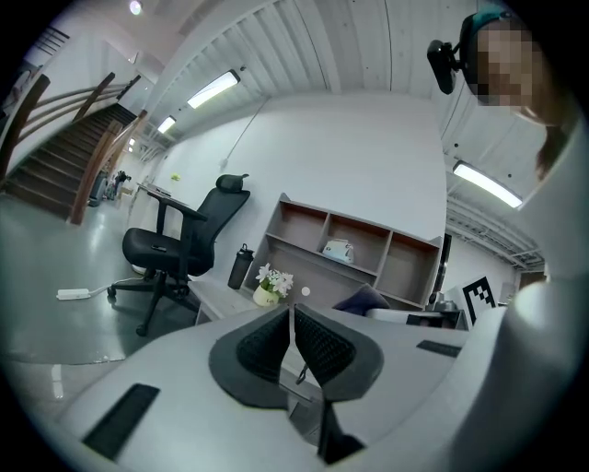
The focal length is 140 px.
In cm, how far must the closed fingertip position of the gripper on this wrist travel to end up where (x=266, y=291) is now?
57.8

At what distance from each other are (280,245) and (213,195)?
76.9 cm

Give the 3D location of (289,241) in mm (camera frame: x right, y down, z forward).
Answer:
(-17, 32, 737)

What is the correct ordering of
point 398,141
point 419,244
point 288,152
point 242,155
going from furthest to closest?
1. point 242,155
2. point 288,152
3. point 398,141
4. point 419,244

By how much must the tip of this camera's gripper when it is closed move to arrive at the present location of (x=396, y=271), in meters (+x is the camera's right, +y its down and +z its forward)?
(0.514, 0.126, 0.486)

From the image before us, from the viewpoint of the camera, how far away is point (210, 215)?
942 mm

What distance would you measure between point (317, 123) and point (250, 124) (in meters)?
0.93

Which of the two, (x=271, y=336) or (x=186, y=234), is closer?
(x=271, y=336)

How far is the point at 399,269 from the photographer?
590 mm

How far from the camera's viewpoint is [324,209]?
0.69 meters

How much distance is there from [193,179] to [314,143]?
1.69m

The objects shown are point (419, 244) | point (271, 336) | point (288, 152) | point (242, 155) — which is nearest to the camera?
point (271, 336)

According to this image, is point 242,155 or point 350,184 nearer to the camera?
point 350,184

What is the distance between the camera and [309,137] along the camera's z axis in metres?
1.02

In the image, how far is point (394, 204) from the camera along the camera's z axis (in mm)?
683

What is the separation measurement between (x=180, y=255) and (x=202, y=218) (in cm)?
22.8

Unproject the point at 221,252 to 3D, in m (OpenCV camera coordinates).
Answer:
(-0.594, 0.135, 1.081)

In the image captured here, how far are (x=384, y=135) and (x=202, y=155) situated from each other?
2.32 m

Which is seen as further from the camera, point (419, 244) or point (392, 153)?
point (392, 153)

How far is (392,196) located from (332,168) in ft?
1.41

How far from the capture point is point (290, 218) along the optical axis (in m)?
0.90

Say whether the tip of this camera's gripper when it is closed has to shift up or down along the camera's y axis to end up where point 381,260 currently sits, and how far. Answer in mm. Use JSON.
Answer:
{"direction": "down", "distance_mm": 56}

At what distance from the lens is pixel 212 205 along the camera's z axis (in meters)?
1.01

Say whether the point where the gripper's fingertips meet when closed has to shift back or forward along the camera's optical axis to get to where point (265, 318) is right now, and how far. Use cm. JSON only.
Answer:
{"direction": "back", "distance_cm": 2.6}

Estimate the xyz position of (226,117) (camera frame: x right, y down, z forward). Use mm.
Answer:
(-1152, -2077, 1863)

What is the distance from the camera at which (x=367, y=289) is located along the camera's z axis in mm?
179

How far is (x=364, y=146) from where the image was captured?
826mm
